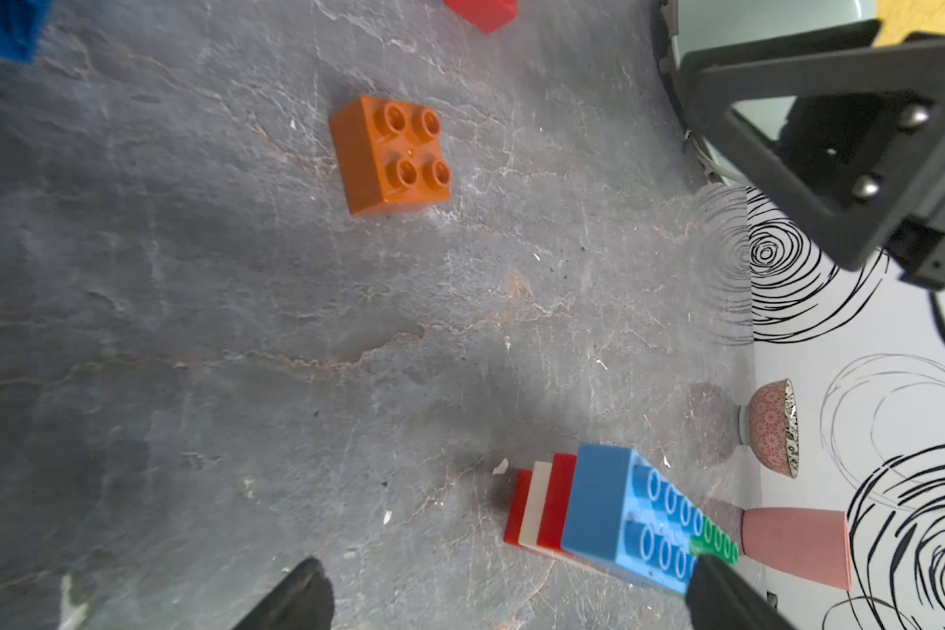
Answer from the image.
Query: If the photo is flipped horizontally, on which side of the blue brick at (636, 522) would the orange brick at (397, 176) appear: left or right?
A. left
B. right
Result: B
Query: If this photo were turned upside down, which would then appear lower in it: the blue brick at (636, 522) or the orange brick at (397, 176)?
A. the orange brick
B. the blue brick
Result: A
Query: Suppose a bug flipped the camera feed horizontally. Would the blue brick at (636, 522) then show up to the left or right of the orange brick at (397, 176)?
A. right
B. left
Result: B
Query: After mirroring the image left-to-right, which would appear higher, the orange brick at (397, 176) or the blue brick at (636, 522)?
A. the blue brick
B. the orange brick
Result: B
